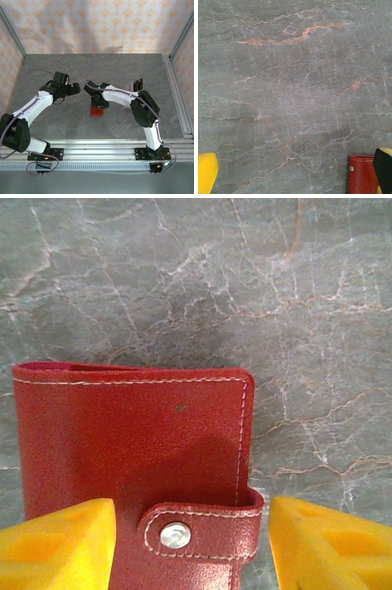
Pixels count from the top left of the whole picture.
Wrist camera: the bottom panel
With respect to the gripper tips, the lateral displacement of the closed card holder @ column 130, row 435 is 1.8 cm to the left.
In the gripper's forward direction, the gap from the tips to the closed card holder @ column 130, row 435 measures 0.8 cm.
